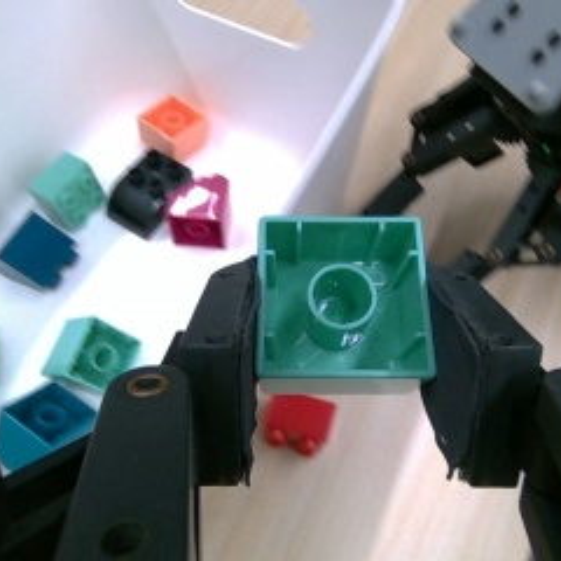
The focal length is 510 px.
The breadth of the green brick at x=68, y=192 is about 4 centimetres.
The real-world distance between the red plastic building brick at x=298, y=419 and the green brick at x=68, y=192 is approximately 18 centimetres.
Seen from the camera, the green brick at x=68, y=192 lies at a depth of 28 centimetres.
